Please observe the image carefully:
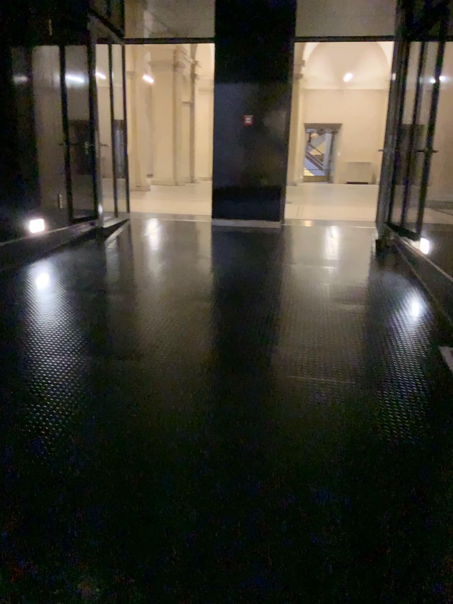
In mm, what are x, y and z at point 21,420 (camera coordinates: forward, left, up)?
(2379, 968, -590)

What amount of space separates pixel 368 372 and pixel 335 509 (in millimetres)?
1180

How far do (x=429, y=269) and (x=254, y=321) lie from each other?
1964 millimetres

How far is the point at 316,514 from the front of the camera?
1.81 m

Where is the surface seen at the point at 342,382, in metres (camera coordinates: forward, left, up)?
(2.78, -0.65, -0.48)

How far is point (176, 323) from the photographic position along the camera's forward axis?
3582mm

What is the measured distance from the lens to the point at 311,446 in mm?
2211

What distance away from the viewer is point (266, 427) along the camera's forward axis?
2.36m

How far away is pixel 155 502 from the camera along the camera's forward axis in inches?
73.7

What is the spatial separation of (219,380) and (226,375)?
0.07m

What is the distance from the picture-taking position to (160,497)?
190 centimetres

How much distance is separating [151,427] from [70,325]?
141cm

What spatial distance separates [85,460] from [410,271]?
3.63 metres

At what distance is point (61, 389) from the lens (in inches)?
105

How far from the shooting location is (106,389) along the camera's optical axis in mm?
2695

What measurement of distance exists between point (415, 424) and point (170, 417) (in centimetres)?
118

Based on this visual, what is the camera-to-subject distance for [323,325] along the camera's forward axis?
3.56m

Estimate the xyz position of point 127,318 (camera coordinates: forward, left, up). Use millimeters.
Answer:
(3623, 708, -167)
